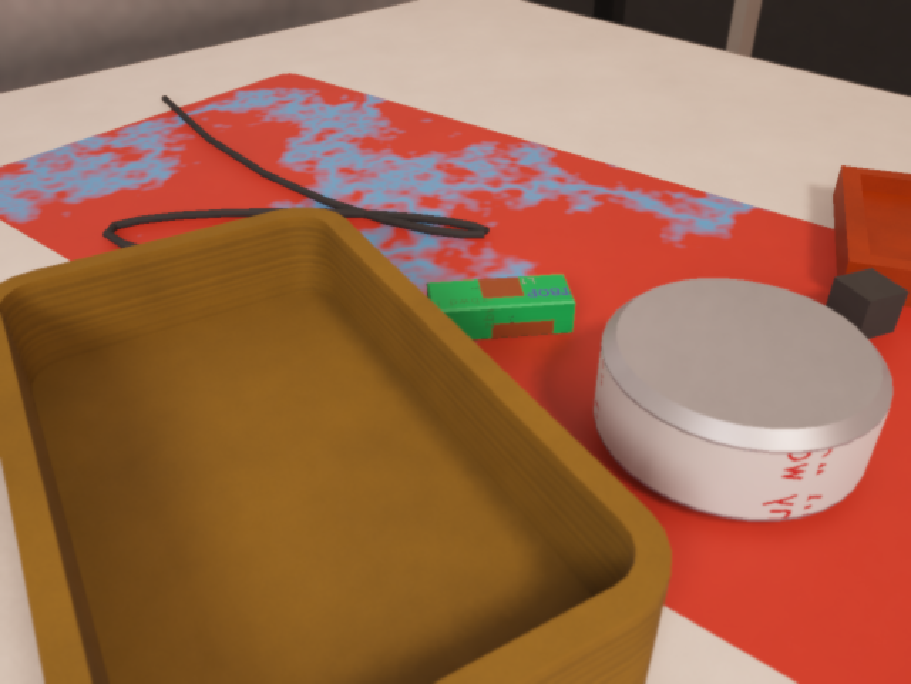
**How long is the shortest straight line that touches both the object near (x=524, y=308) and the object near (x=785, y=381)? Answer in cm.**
2.8 centimetres

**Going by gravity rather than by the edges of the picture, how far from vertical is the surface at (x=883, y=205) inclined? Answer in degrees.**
90 deg

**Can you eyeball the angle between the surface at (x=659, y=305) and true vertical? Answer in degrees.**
90 deg

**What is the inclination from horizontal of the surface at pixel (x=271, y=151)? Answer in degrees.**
0 deg

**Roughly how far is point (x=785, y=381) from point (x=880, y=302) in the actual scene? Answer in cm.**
9.4 centimetres

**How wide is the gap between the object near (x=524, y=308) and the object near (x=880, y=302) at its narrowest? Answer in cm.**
10.0 centimetres

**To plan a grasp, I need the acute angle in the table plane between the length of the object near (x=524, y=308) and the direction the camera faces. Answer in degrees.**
83 deg

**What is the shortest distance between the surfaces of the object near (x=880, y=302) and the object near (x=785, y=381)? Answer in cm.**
3.8 centimetres

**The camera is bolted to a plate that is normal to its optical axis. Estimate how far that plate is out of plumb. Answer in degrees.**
36 deg

